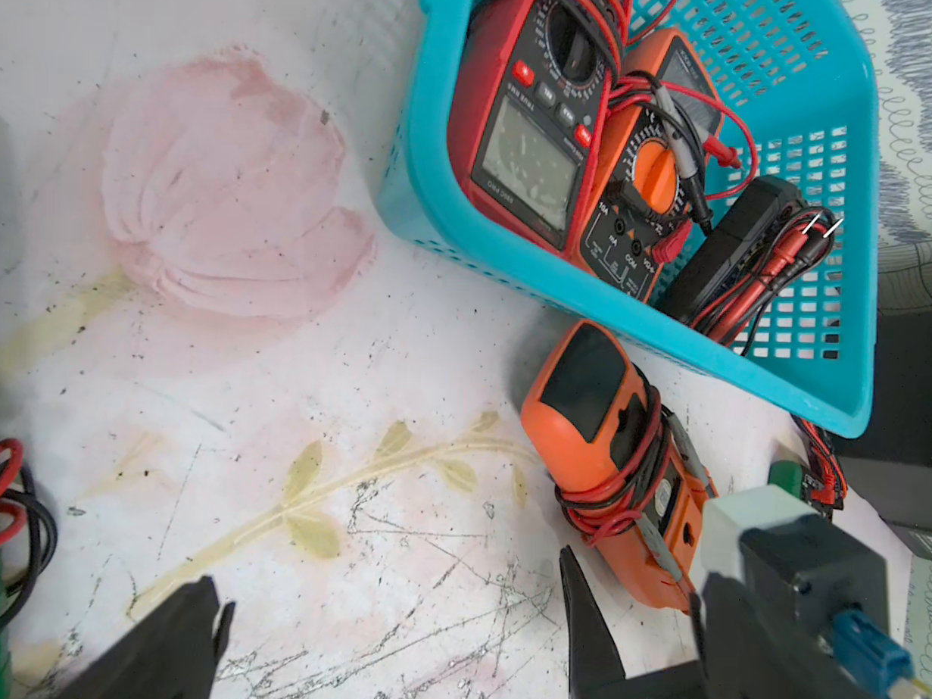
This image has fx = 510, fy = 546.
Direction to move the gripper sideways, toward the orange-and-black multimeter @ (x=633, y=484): right.
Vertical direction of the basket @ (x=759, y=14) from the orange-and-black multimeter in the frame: up
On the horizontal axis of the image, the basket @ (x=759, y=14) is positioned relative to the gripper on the right.
